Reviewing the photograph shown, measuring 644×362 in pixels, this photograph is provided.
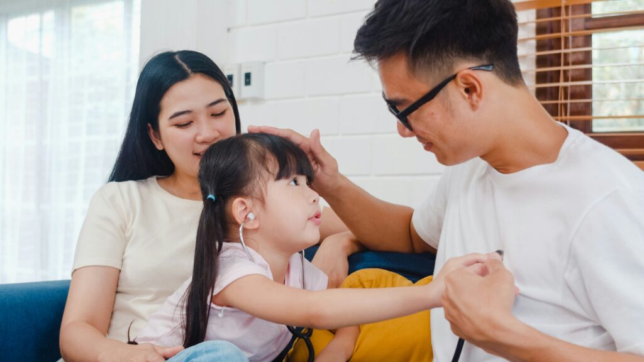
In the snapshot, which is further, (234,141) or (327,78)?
(327,78)

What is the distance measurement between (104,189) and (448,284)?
1.05m

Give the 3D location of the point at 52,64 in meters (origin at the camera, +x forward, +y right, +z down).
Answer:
(3.89, -1.62, -0.70)

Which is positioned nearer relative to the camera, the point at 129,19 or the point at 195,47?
the point at 195,47

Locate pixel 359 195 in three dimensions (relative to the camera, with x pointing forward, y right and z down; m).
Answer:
(1.76, 0.10, 0.04)

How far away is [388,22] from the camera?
131 cm

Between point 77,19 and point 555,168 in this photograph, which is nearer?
point 555,168

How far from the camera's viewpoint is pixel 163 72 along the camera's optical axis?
1774mm

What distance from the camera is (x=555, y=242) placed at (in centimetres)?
126

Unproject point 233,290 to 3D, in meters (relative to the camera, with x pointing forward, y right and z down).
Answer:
(1.34, -0.18, 0.23)

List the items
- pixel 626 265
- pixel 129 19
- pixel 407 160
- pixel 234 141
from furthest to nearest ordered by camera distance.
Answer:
pixel 129 19
pixel 407 160
pixel 234 141
pixel 626 265

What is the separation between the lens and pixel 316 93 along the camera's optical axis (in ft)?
8.71

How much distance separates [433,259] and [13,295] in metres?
1.13

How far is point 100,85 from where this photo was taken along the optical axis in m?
3.73

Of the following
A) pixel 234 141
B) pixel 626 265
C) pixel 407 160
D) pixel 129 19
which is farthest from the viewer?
pixel 129 19

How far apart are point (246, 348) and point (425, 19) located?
807 millimetres

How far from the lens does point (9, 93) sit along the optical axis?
4051mm

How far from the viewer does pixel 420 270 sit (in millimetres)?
1808

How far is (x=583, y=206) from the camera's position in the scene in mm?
1223

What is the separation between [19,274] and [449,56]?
137 inches

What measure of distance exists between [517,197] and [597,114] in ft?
4.33

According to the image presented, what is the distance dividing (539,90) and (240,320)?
1609 millimetres

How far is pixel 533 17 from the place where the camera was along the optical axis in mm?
2506
